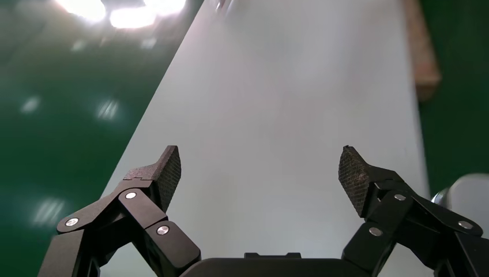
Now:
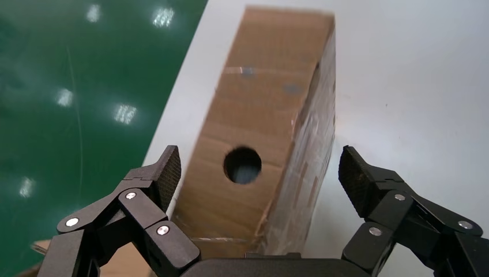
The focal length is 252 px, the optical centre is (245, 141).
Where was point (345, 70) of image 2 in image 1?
[238, 225]
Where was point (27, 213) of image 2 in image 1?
out of view
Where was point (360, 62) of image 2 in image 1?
[250, 218]
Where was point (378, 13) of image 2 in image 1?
[262, 176]
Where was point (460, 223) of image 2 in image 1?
on the gripper
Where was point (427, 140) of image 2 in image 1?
out of view
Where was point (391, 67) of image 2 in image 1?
[274, 222]
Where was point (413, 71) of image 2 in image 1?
[290, 226]
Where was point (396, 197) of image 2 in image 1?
on the gripper
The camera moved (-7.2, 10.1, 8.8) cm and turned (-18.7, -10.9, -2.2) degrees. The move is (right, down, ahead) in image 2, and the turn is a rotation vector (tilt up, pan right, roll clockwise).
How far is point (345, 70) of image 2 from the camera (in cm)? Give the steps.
Match in image 1: (238, 225)
Lens distortion: small
With the camera's turn undone = (238, 225) rotated by (18.7, 10.9, 2.2) degrees = (284, 141)
Disparity in y = 141 - 70 = 71 px
Pixels from centre = 141 - 141 = 0 px
Depth = (focal length * move down - pixels from centre * move ahead) / disparity = (252 * 10.1 - 0 * 8.8) / 71 = (2545.2 - 0) / 71 = 2545.2 / 71 = 35.8 cm
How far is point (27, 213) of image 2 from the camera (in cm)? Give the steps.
Match in image 1: out of view, so can't triangulate
Depth: about 43.6 cm
